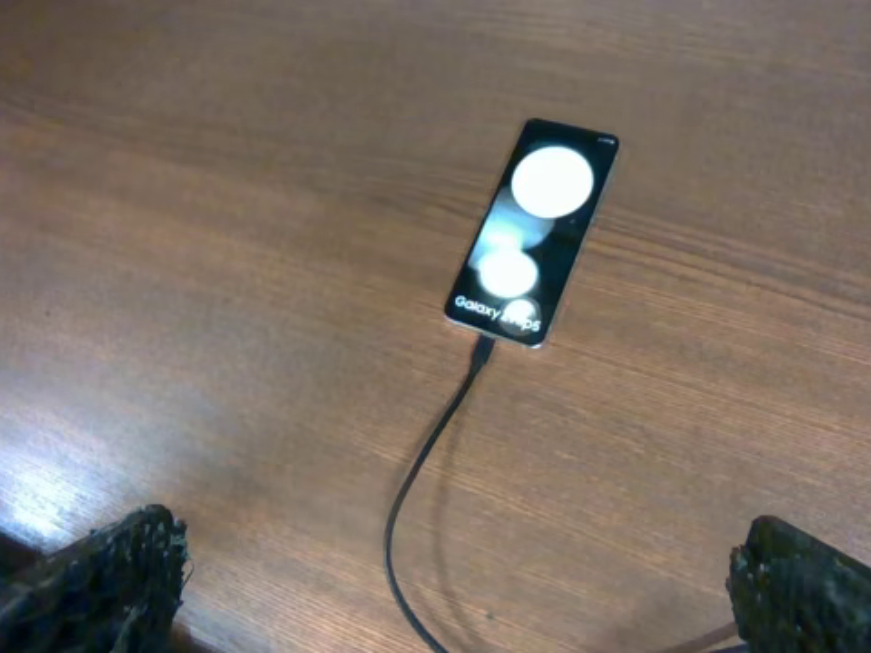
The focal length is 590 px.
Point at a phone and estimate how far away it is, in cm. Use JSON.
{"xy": [508, 289], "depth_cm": 39.7}
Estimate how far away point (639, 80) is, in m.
0.44
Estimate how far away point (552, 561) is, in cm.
33.7
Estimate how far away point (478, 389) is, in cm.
37.9
